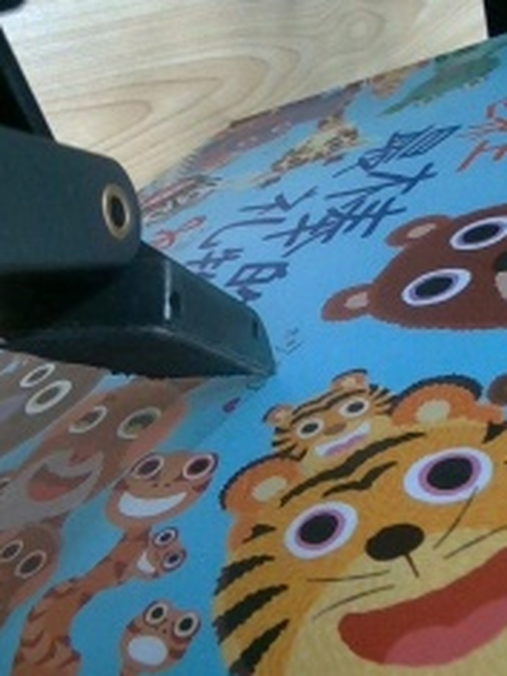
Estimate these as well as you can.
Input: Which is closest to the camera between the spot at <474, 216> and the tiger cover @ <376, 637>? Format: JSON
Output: {"result": "tiger cover @ <376, 637>"}
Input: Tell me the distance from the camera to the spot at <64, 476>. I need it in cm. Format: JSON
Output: {"result_cm": 9.5}
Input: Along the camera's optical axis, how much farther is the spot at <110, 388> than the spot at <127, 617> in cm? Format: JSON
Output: {"result_cm": 5.7}
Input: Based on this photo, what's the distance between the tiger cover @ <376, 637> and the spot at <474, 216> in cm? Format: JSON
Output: {"result_cm": 9.0}
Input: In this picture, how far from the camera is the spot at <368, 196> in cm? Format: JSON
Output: {"result_cm": 17.0}
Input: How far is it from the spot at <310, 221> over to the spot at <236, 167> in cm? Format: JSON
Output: {"result_cm": 9.4}
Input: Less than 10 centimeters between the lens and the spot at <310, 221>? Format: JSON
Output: {"result": false}
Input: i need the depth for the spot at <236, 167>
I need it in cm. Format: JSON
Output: {"result_cm": 25.4}
